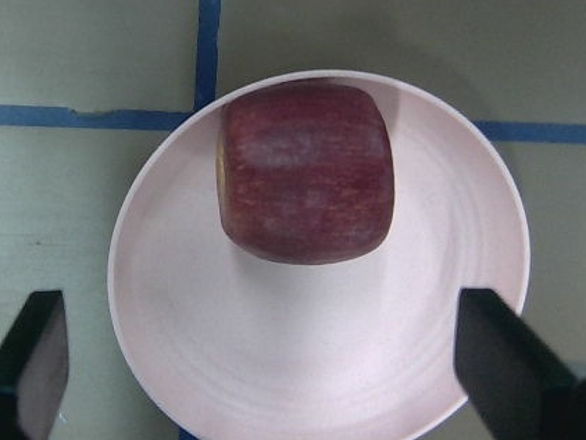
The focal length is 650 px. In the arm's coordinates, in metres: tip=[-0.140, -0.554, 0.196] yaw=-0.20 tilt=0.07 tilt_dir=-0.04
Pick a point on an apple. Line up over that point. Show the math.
Apple: at (306, 174)
Spot straight below the gripper: (233, 211)
Offset right in the picture ≈ 0.025 m
Offset up in the picture ≈ 0.015 m
Picture right, in the arm's axes = (cos(yaw), sin(yaw)) = (cos(-0.20), sin(-0.20)) = (0.980, -0.199)
Picture up, in the arm's axes = (-sin(yaw), cos(yaw)) = (0.199, 0.980)
Move = offset right × picture right + offset up × picture up = 0.025 × (0.980, -0.199) + 0.015 × (0.199, 0.980) = (0.027, 0.010) m
Goal = tip + move = (-0.140, -0.554) + (0.027, 0.010) = (-0.113, -0.544) m
Length of the move = √(0.027² + 0.010²) = 0.029 m
Lined up already (within 0.02 m)? 0.029 ≥ 0.02, so no
